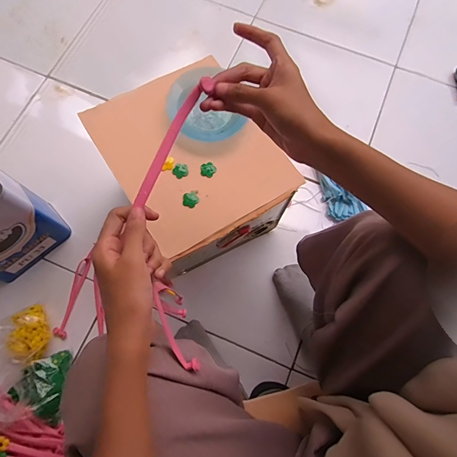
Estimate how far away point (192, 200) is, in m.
0.50
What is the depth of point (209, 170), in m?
0.51
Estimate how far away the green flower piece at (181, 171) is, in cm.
50.9
